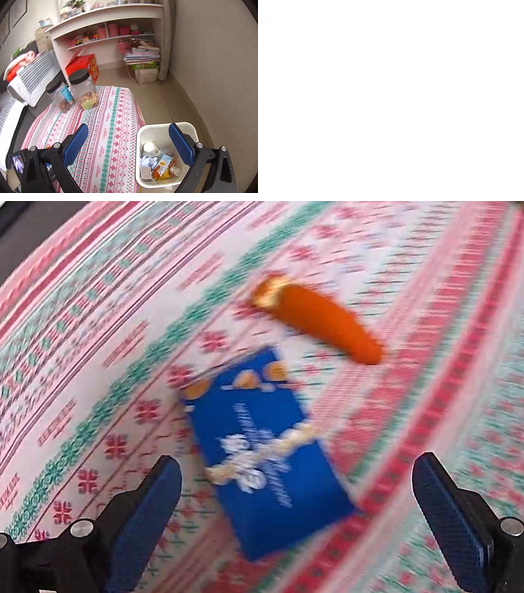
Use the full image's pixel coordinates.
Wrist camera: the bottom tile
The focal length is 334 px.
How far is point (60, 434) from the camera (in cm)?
17.6
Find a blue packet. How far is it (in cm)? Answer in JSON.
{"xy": [269, 452], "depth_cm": 15.0}
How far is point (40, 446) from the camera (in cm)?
17.1
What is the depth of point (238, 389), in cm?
16.4
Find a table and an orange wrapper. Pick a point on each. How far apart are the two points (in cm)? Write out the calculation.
Table: pixel (494, 349), depth: about 18.5 cm
Orange wrapper: pixel (332, 327), depth: about 17.9 cm
Gap across the image: about 10.7 cm
Depth gap = 18.5 - 17.9 = 0.6 cm
Distance = sqrt(gap across the image^2 + depth gap^2) = sqrt(10.7^2 + 0.6^2) = 10.7 cm
